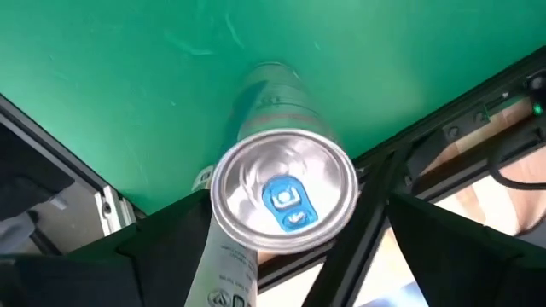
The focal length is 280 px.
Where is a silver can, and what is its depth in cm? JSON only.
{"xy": [285, 183], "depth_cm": 9.5}
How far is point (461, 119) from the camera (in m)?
0.209
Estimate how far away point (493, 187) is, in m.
0.270
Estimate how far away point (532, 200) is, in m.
0.283
